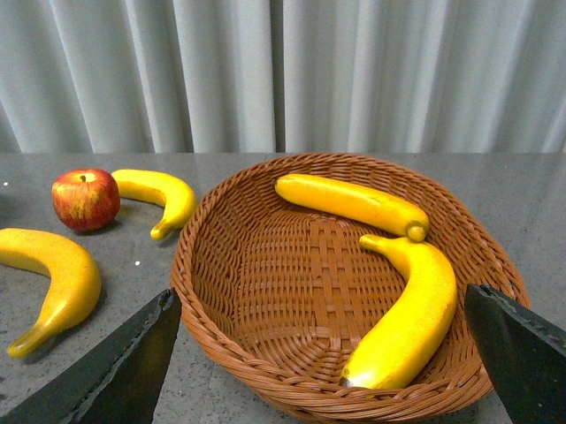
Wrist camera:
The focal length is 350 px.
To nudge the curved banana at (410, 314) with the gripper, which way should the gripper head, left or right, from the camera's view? right
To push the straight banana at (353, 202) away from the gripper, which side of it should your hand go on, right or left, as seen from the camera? left
